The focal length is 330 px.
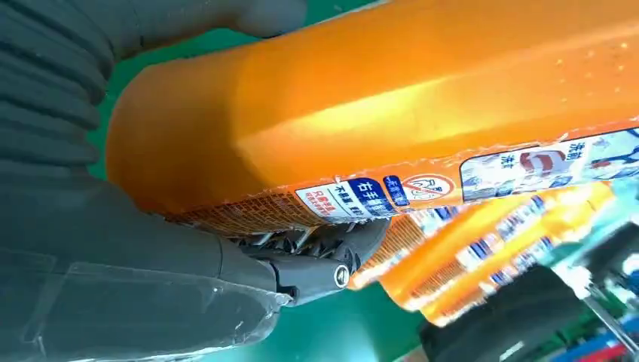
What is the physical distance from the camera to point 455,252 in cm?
33.4

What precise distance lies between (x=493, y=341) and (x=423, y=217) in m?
0.45

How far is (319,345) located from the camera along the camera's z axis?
550 millimetres

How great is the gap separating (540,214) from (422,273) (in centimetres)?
13.4

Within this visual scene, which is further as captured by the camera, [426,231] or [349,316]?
[349,316]

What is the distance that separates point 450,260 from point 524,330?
35.0 cm

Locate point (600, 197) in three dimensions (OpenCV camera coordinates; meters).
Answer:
(0.326, 0.017, 0.374)

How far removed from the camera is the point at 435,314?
1.394ft

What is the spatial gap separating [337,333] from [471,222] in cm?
33.0

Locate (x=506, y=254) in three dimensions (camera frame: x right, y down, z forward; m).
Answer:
(0.224, 0.085, 0.388)

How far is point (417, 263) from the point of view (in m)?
0.34

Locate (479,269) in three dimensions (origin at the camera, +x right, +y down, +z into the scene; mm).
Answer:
(195, 105, 394)

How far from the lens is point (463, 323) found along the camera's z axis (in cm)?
58.2

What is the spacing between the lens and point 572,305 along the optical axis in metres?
0.57

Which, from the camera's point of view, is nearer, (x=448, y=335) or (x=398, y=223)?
(x=398, y=223)

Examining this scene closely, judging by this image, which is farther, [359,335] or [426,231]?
[359,335]

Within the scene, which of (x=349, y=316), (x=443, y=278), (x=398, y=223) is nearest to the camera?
(x=398, y=223)

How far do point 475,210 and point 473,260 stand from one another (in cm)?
5.8

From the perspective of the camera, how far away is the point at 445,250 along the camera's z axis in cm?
33.4

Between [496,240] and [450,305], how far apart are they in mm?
132

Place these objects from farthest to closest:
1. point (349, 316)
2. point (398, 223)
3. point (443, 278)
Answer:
point (349, 316), point (443, 278), point (398, 223)

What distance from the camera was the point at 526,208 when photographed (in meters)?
0.32

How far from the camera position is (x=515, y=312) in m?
0.54
